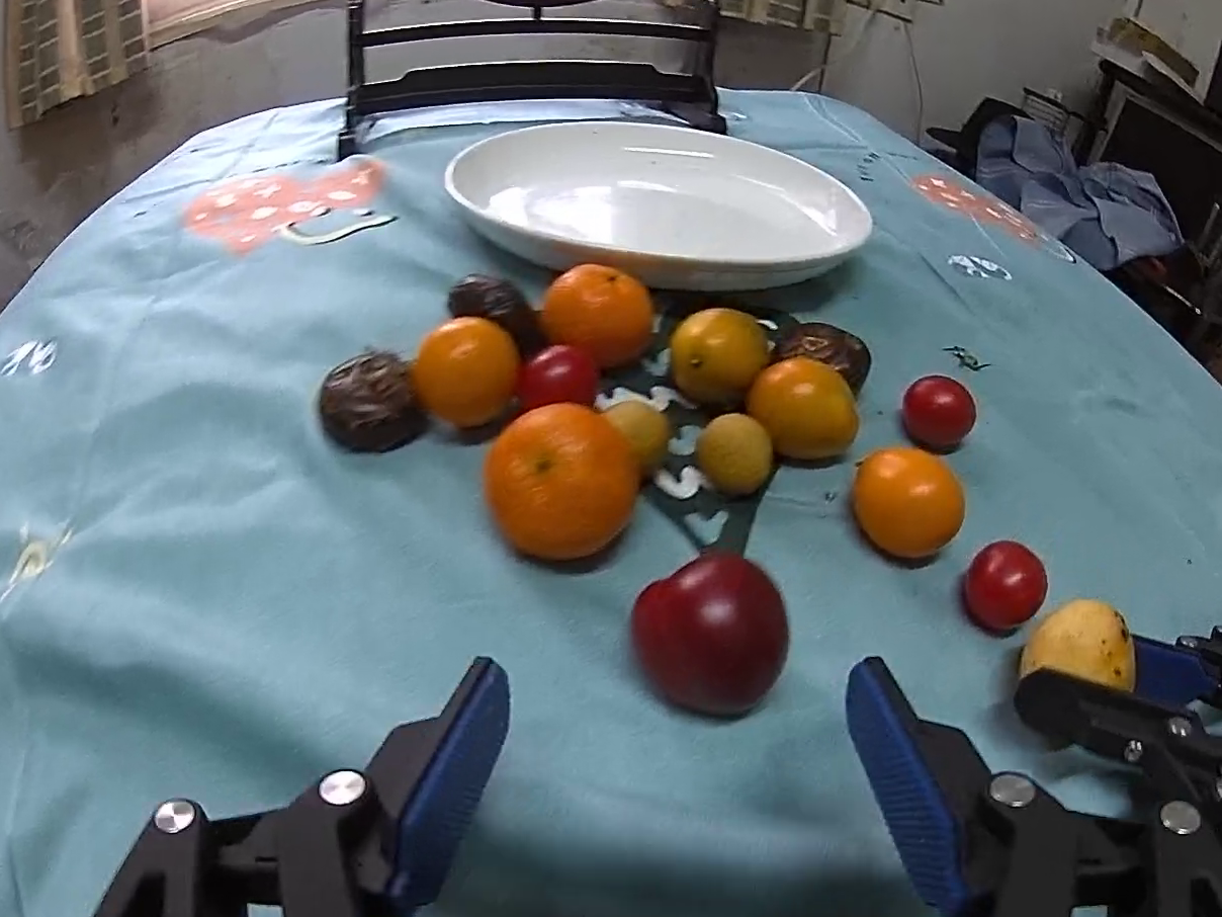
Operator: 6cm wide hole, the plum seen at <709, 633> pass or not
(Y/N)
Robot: Y
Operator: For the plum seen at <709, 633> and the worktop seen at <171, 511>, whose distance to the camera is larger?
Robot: the worktop
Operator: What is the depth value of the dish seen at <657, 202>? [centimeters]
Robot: approximately 37.0cm
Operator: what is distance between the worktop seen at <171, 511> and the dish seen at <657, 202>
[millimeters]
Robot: approximately 328mm
